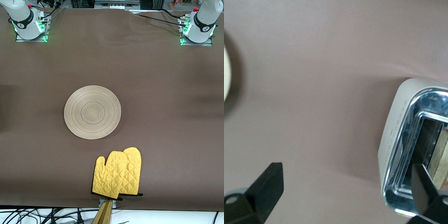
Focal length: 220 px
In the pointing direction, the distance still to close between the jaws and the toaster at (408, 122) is eight inches.
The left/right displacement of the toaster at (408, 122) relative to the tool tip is four inches to the right.
